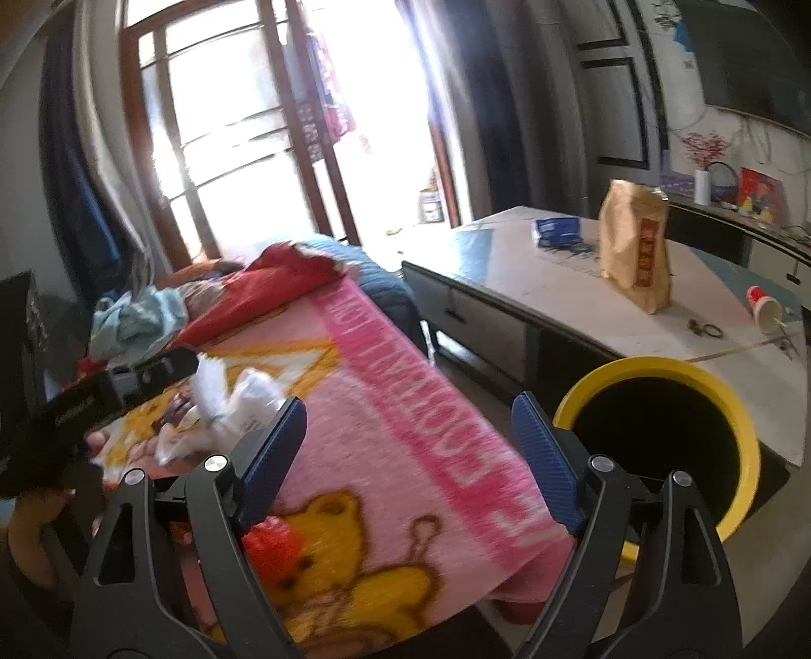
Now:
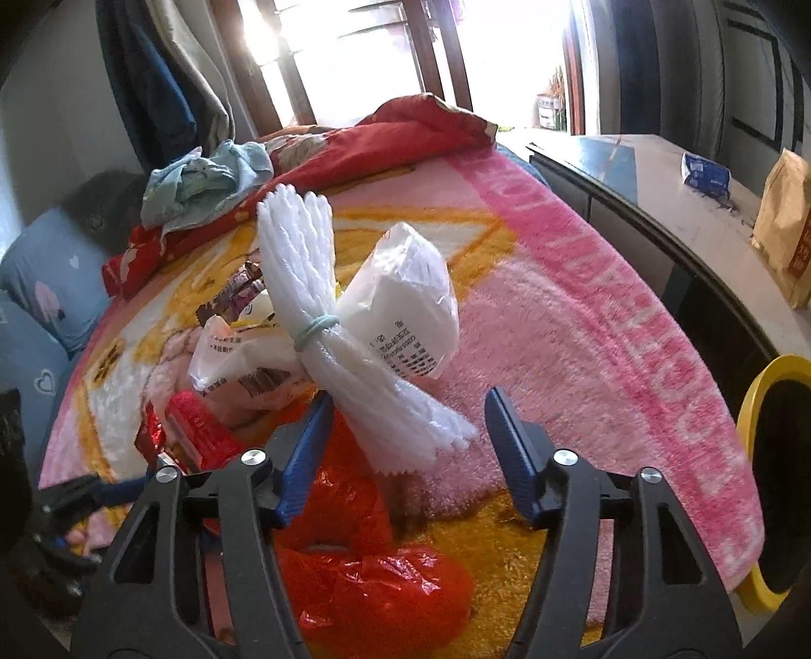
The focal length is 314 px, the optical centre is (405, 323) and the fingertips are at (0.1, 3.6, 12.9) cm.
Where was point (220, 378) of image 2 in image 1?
[173, 457]
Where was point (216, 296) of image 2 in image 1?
[162, 416]
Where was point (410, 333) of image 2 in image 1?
[258, 420]
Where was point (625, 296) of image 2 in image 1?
[406, 376]
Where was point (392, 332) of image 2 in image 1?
[249, 421]
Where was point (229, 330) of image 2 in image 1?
[175, 432]
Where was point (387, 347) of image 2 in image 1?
[249, 427]
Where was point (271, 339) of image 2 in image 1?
[199, 434]
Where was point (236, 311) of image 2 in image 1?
[177, 421]
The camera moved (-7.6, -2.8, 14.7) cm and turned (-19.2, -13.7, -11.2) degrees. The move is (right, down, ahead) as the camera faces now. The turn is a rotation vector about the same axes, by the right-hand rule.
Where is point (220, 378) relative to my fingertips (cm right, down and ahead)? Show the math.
In image 1: (173, 457)
Lens distortion: too large to triangulate
Depth ≈ 15.3 cm
Right of the camera ≈ -10.5 cm
Down from the camera ≈ 3.2 cm
Offset = (right, down, depth) - fingertips = (-10.5, 3.2, 15.3) - (0.1, 3.6, 12.9) = (-10.6, -0.4, 2.4) cm
If I closed now, would that point be between the fingertips? no
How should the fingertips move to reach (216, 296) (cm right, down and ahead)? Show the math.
In image 1: (162, 416)
Lens distortion: too large to triangulate
Depth ≈ 23.0 cm
Right of the camera ≈ -16.1 cm
Down from the camera ≈ -2.2 cm
Offset = (right, down, depth) - fingertips = (-16.1, -2.2, 23.0) - (0.1, 3.6, 12.9) = (-16.2, -5.8, 10.1) cm
If I closed now, would that point be between the fingertips? no
